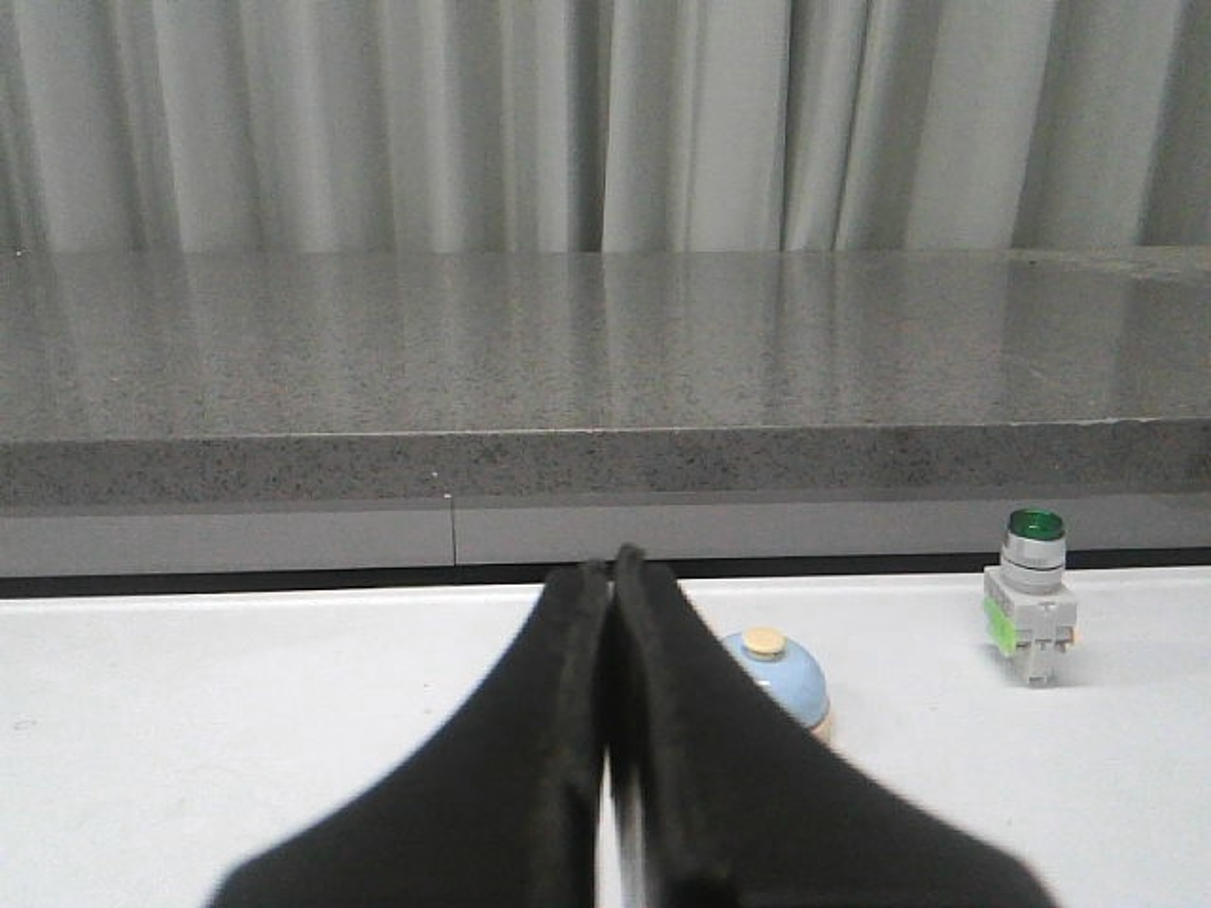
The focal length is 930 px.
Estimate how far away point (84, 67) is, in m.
1.036
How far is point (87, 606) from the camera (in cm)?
51.9
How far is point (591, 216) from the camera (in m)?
1.107
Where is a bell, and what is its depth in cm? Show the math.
Position in the image: (786, 674)
Opposite edges: (744, 631), (829, 711)
Size in pixels = √((829 - 744)² + (711 - 631)²) = 117 px
Real size ≈ 5.0 cm
Distance from the camera = focal length × real size / size in pixels = 930 × 5.0 / 117 = 39.7 cm
